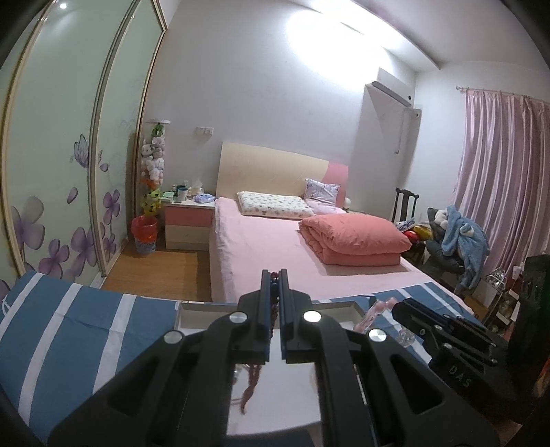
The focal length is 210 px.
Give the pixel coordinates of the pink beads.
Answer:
(378, 306)

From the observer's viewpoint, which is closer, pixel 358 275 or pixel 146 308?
pixel 146 308

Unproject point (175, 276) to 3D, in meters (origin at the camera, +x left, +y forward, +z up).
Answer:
(0.775, 1.497, -0.414)

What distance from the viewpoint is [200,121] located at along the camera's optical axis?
6.012 ft

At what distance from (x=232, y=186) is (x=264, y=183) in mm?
329

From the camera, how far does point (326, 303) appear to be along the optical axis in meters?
0.37

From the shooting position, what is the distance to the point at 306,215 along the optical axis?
1.89m

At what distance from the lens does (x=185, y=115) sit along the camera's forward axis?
1757 millimetres

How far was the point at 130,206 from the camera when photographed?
1778 mm

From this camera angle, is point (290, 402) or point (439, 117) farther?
point (439, 117)

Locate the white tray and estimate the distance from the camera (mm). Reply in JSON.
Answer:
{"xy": [186, 311], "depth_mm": 295}

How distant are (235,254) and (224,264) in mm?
99

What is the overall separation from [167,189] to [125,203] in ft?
1.58

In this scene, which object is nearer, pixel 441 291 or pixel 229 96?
pixel 441 291

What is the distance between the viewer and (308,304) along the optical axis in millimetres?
89

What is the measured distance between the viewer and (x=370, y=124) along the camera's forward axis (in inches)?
92.61

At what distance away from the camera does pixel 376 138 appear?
2.44m

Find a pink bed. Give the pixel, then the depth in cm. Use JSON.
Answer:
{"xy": [275, 241], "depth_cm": 142.7}

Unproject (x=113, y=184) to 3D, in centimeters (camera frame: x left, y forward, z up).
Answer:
(129.2, 130.8, 32.2)

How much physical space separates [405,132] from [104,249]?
390.1 cm

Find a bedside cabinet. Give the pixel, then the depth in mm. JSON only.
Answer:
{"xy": [187, 220], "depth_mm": 1794}
